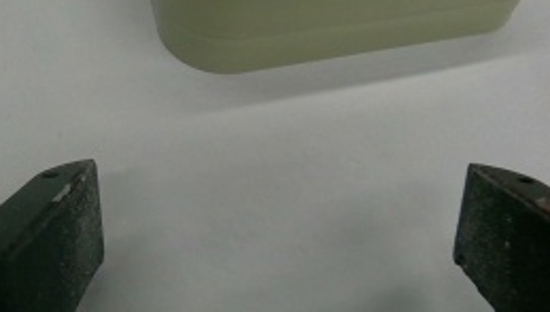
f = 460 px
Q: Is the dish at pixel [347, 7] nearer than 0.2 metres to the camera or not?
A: yes
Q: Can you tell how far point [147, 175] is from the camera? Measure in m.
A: I'd estimate 0.116 metres.
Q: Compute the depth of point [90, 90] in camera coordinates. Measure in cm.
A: Maybe 12.5 centimetres.
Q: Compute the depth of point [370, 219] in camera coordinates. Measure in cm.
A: It's about 12.0 centimetres away.
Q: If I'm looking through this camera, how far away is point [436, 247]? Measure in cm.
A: 11.9 centimetres, roughly.
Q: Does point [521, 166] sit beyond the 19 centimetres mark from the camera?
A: no
